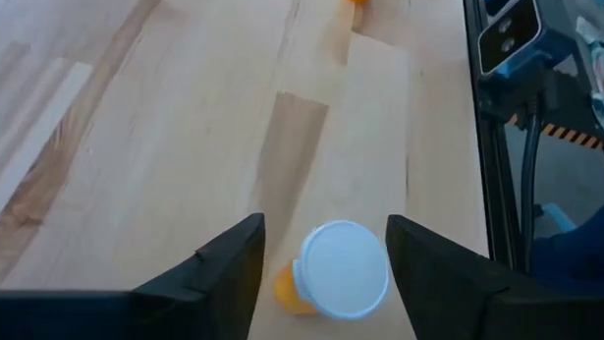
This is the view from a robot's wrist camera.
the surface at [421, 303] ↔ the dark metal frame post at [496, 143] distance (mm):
175
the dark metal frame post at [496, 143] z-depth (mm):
216
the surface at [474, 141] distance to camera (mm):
219
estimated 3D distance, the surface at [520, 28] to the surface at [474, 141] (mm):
77
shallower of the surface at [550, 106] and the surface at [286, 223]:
surface at [286, 223]
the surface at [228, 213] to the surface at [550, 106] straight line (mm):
208
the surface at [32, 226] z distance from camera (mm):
132
